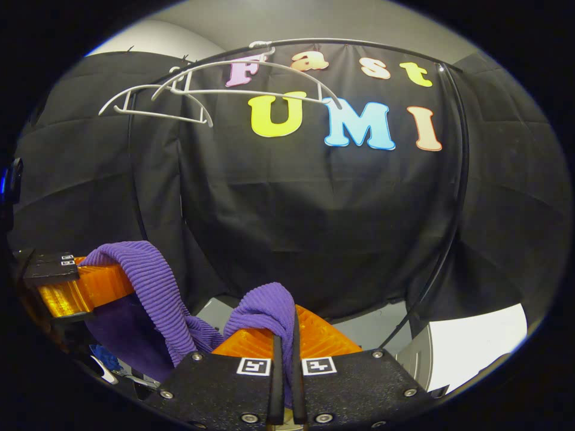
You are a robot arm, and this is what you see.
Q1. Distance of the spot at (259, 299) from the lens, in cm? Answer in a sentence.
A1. That's 12.0 cm.

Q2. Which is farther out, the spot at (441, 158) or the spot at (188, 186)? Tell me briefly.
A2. The spot at (188, 186), I'd say.

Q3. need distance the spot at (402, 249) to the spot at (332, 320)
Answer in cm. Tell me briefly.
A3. Around 61.3 cm.

